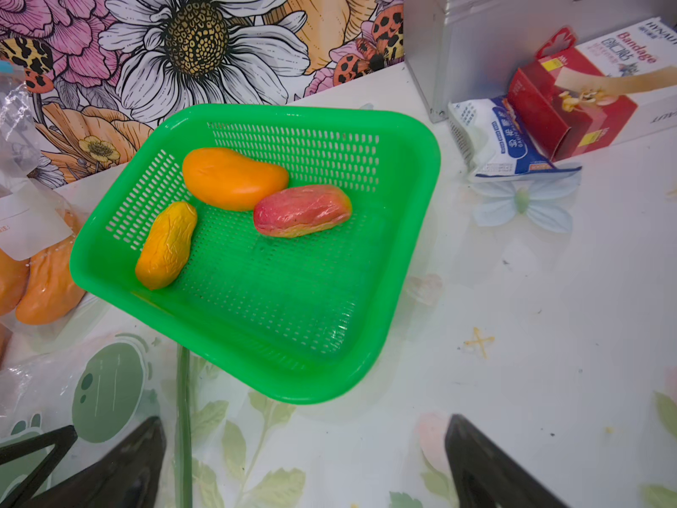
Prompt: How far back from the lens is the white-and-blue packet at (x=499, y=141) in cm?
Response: Looks like 30.0 cm.

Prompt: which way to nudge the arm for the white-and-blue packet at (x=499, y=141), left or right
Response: Right, I think.

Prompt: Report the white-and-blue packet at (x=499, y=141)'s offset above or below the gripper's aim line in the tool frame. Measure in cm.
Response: Offset is 6.3 cm up.

